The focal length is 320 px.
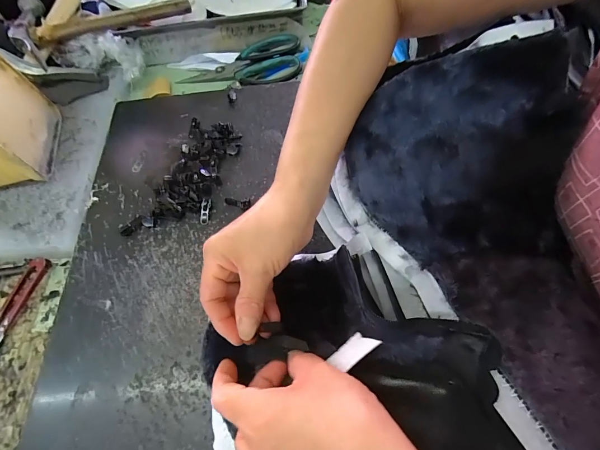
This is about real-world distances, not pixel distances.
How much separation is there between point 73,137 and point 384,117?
1.211ft

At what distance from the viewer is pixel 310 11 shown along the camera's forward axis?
517mm

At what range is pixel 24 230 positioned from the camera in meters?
0.340

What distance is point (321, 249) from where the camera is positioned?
0.305 meters

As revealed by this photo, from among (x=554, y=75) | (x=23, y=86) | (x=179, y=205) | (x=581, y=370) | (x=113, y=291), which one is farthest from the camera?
(x=23, y=86)

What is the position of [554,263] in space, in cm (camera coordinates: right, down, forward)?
(18.5, 2.8, 23.5)

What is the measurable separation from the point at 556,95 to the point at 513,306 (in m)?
0.144

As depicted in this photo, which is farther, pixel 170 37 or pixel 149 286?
pixel 170 37

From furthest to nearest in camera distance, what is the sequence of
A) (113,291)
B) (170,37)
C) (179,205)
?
1. (170,37)
2. (179,205)
3. (113,291)

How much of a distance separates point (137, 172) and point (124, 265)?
116 millimetres

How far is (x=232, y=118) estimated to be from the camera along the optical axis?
392 millimetres

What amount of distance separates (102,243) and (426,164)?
31.6 cm

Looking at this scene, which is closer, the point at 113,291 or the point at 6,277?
the point at 113,291

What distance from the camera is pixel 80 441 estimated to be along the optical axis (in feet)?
0.810

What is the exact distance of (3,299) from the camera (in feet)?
1.110

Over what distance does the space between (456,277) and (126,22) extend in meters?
0.494

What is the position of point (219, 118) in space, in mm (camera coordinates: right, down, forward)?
(-98, -129, 393)

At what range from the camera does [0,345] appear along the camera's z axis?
1.031 ft

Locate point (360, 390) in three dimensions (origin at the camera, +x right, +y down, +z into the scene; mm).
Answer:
(33, 90, 175)

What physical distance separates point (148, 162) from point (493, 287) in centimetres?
36.3

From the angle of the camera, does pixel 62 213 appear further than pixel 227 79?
No

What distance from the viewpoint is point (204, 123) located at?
391 mm

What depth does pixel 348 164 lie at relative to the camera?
293 mm
